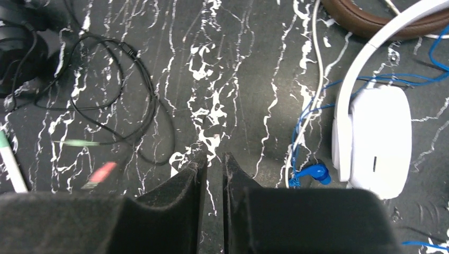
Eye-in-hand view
Input: Would the horizontal pixel coordinate of the centre be larger than that of the white headphones @ <371, 129>?
Output: no
Input: Working up from the photo's lower edge, would the white plastic headset @ <406, 16> be met later than the white headphones @ <371, 129>?
Output: yes
Input: For the slowest grab of the white plastic headset @ <406, 16>, should the gripper parked at the right or left edge of the picture be used?
Output: left
Input: In a frame centered on the white plastic headset @ <406, 16> with image x pointing right, is the x coordinate of the black headphones @ <24, 47> positive or negative?
Output: negative
Input: Which of the black headphones @ <24, 47> or the white headphones @ <371, 129> would come nearer the other if slid leftward in the camera's view?
Output: the white headphones
Input: In a nearest-first ordering of the white plastic headset @ <406, 16> and the black headphones @ <24, 47> by distance from the camera, would placing the black headphones @ <24, 47> first be wrong or correct?
Output: wrong
